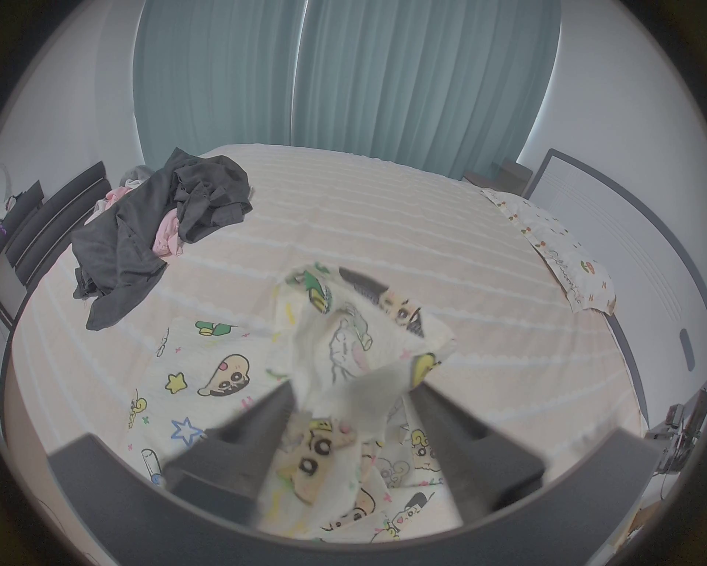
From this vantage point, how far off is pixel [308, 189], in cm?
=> 49.7 cm
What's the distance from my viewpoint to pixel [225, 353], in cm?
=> 15.6 cm
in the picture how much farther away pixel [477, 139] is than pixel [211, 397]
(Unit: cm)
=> 88.5 cm
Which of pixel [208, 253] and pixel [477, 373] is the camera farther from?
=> pixel [208, 253]
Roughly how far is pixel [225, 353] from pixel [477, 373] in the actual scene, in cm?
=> 29.7 cm
